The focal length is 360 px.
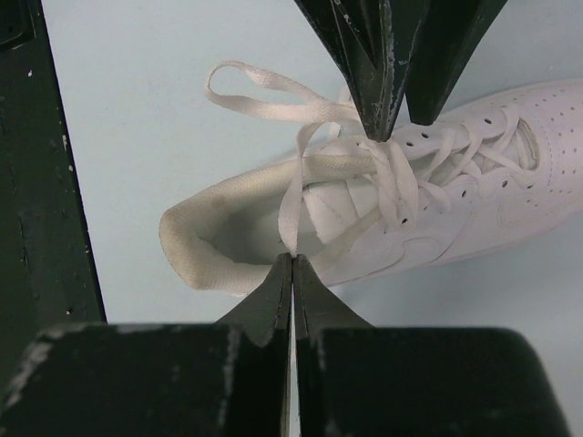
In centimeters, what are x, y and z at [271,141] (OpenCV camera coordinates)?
(-1.9, -6.4, 28.8)

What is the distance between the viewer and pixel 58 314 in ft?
1.032

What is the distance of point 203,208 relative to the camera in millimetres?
188

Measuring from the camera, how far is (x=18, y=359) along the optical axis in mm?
318

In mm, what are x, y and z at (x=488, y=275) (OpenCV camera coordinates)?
(138, 39, 253)

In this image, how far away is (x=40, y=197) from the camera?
325 mm

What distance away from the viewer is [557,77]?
0.820 feet

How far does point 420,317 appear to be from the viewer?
0.855 feet

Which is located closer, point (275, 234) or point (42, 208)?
point (275, 234)

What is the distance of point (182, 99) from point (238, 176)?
150 mm

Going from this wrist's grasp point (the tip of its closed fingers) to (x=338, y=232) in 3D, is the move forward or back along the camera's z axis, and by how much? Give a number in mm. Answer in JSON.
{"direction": "forward", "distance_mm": 54}

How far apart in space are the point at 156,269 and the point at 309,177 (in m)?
0.188

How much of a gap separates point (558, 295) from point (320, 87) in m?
0.230

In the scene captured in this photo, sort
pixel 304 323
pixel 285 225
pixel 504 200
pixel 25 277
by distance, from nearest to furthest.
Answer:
pixel 304 323 → pixel 285 225 → pixel 504 200 → pixel 25 277

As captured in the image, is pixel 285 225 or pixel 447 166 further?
pixel 447 166

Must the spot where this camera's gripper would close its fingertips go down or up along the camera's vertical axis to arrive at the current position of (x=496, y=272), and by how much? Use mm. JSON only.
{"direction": "down", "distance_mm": 20}

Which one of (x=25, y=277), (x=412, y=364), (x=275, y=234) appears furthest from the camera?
(x=25, y=277)

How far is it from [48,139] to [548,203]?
0.400 metres

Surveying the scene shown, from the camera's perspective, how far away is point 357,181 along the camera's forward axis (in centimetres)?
19.3

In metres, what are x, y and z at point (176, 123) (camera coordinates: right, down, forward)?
(-0.103, -0.084, 0.305)

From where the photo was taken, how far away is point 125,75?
317 mm

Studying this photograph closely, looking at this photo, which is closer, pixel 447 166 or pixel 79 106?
pixel 447 166

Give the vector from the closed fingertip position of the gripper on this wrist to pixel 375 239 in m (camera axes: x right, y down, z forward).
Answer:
(0.038, -0.008, 0.016)

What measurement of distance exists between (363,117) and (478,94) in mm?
165

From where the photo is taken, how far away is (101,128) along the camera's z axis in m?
0.319

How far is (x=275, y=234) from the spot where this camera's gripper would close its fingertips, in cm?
10.1

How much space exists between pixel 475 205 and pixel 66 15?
0.391m
